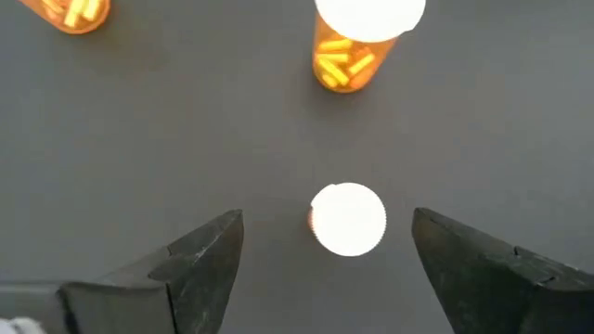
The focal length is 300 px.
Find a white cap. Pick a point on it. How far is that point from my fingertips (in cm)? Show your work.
Where the fingertips would meet: pixel (327, 219), depth ≈ 10.9 cm
White cap: pixel (347, 218), depth ≈ 10.8 cm
Forward = object depth - fingertip depth = 10.8 - 10.9 = -0.1 cm
Right of the fingertips ≈ 0.7 cm
Down from the fingertips ≈ 0.0 cm
Distance = √(forward² + right² + down²) = √((-0.1)² + 0.7² + 0.0²) = 0.7 cm
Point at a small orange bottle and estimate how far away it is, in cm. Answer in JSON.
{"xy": [359, 26], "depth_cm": 12.0}
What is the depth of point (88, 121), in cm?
17.9
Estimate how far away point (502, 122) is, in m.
0.19
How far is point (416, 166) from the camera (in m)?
0.18
